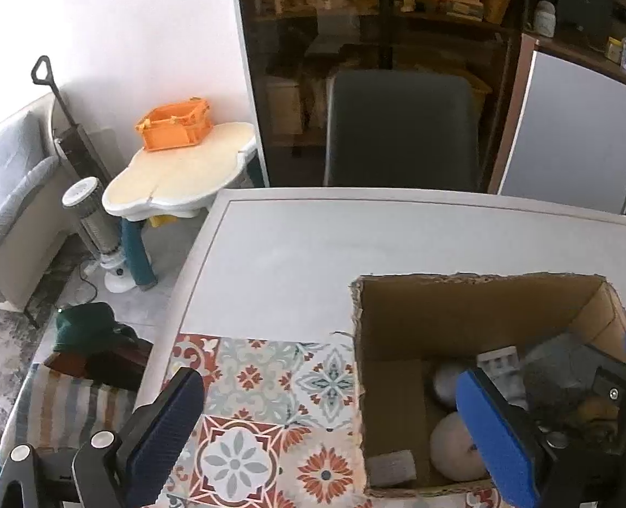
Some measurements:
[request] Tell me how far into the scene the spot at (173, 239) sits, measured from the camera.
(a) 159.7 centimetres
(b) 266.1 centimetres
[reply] a
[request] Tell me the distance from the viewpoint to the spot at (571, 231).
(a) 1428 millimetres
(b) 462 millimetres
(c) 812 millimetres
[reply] b
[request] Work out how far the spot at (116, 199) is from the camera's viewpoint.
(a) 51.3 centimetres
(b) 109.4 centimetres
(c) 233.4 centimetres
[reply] b
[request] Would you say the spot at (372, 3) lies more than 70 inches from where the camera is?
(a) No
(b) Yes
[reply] a
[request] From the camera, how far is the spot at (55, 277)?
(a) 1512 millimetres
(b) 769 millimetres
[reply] a
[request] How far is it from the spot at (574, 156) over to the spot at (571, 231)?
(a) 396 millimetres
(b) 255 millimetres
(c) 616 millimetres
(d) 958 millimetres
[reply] c
